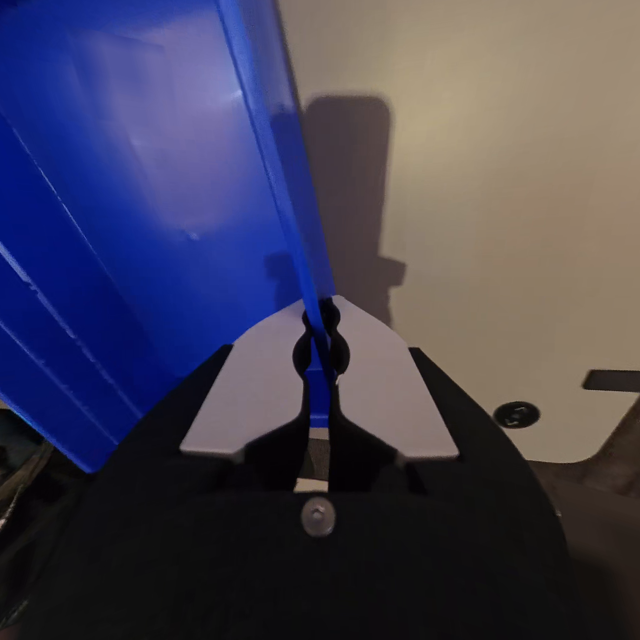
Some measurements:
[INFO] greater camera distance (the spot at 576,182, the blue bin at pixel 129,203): The blue bin at pixel 129,203.
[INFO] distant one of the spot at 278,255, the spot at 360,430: The spot at 278,255.
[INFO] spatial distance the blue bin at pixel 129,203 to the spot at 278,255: 10.9 cm.
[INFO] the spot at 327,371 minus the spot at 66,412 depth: -7.2 cm.
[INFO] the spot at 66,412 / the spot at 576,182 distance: 35.0 cm.
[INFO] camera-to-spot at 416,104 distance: 14.3 cm.
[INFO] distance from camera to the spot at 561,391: 22.4 cm.
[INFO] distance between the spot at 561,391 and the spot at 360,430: 24.1 cm.
